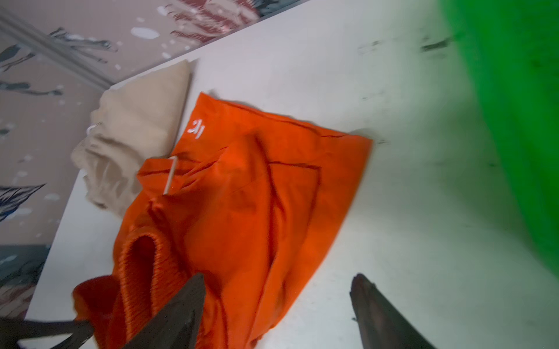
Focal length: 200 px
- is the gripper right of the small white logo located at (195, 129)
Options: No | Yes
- Yes
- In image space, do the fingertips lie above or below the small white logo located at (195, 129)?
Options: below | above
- below
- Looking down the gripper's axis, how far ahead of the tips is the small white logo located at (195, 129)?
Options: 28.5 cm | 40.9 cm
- 28.5 cm
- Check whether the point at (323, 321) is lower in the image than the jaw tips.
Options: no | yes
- yes
